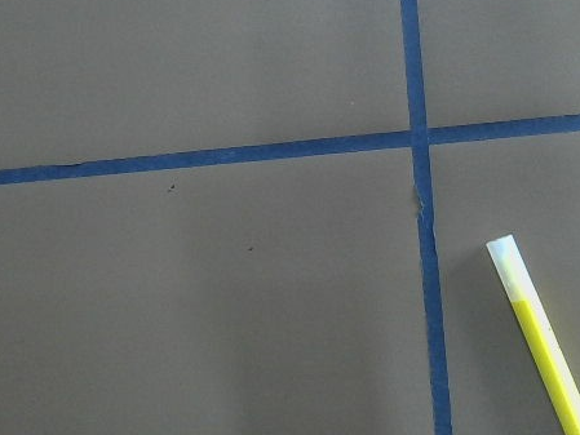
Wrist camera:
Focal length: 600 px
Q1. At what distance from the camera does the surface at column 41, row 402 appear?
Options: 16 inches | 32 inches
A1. 16 inches

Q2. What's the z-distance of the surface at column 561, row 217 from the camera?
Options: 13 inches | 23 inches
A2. 13 inches

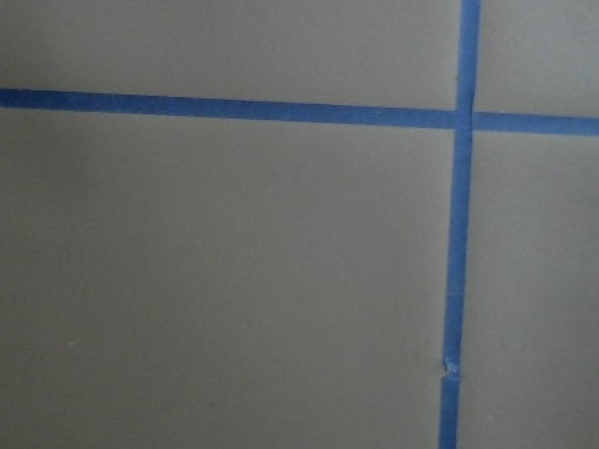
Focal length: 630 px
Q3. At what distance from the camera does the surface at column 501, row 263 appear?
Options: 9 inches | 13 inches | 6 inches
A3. 13 inches

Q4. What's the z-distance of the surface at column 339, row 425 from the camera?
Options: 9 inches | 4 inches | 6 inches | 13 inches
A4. 13 inches

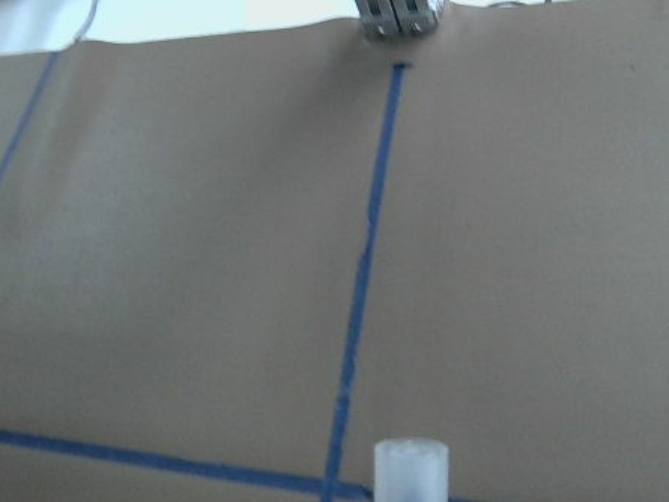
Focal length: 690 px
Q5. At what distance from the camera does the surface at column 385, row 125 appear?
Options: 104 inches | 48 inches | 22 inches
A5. 22 inches

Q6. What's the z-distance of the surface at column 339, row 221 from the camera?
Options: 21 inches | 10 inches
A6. 21 inches

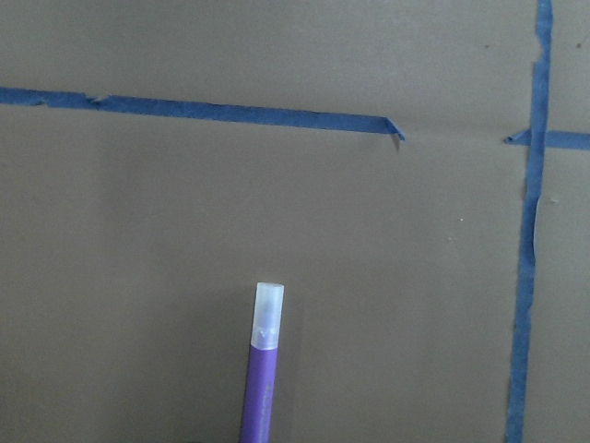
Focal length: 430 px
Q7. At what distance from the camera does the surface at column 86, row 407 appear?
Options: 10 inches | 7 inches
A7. 10 inches

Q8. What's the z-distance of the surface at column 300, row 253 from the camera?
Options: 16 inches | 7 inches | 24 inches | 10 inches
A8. 10 inches

